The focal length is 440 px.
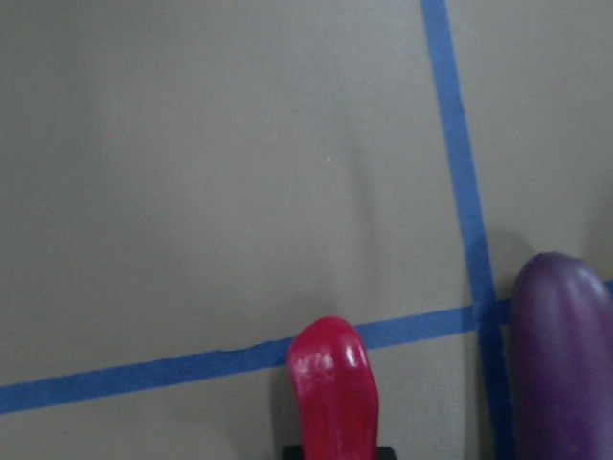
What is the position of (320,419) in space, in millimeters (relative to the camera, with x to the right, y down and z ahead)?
(4, 60, 142)

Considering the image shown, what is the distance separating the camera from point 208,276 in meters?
0.166

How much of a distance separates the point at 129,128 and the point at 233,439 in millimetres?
121

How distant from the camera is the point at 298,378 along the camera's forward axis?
14.4cm

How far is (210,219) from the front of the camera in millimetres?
166

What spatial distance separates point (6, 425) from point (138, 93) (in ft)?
0.424

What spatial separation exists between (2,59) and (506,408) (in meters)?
0.231

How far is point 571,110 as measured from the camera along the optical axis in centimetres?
17.9

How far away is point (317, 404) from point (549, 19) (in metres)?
0.174

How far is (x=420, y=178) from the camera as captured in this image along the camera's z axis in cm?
17.3

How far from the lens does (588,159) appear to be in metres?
0.179

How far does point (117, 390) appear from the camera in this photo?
0.162 metres

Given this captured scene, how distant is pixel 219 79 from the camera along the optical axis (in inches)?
6.59

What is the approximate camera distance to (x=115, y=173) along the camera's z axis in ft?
0.537

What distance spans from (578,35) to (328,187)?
12.0 centimetres

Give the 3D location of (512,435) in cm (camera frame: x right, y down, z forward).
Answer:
(8.1, 8.0, 17.4)

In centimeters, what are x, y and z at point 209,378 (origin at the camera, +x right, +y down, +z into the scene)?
(-3.6, 5.4, 16.5)

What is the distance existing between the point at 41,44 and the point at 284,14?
9.0 cm
